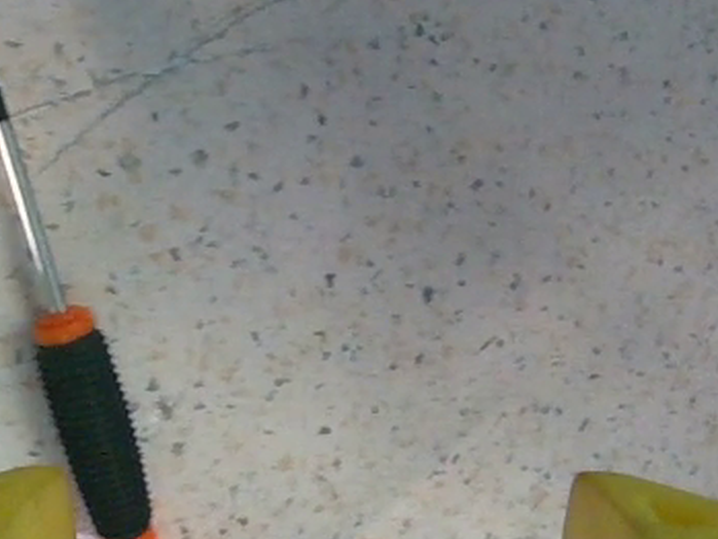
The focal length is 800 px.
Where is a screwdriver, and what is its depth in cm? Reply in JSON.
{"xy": [81, 383], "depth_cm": 14.3}
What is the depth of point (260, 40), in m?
0.16
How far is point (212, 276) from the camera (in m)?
0.16
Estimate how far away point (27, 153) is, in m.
0.14
